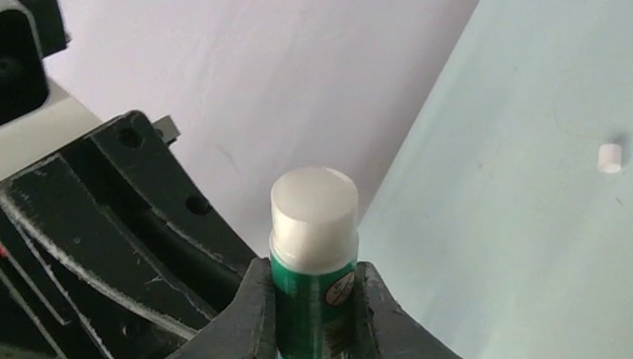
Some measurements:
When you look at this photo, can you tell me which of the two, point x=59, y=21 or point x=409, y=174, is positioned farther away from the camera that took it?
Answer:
Point x=409, y=174
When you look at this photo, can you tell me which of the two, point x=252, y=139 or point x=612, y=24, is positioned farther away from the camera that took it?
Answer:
Point x=252, y=139
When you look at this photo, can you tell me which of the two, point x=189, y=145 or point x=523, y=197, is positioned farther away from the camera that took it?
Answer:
Point x=189, y=145
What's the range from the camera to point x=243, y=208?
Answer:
0.781 m
